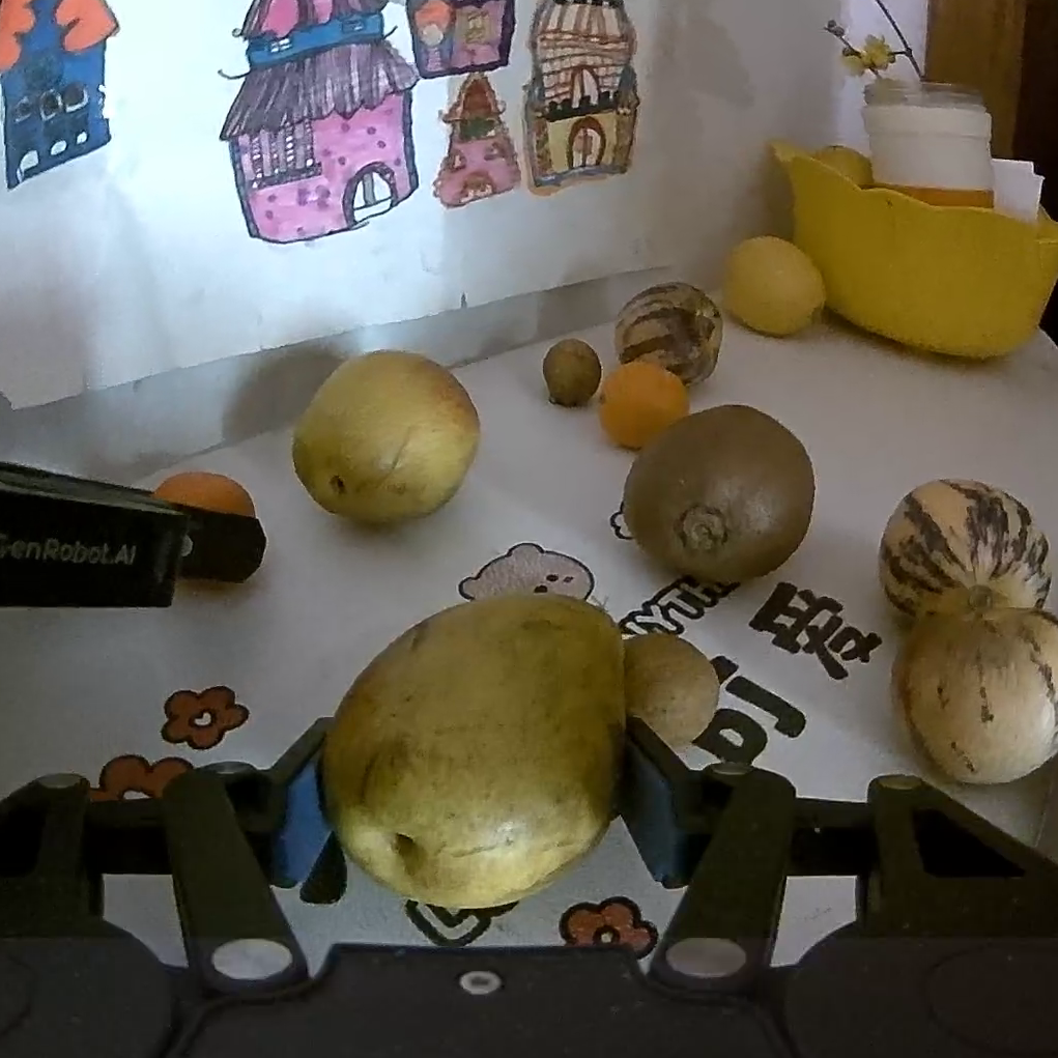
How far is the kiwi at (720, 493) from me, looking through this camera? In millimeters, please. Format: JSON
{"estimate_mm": 201}
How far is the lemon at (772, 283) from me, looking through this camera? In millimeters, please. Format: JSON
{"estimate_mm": 389}
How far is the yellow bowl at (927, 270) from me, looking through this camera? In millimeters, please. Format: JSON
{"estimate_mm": 352}
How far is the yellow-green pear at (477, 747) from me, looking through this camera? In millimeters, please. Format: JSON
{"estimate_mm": 107}
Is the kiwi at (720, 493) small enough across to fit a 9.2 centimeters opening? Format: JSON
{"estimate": true}
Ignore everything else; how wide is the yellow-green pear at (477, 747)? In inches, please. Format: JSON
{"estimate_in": 1.8}
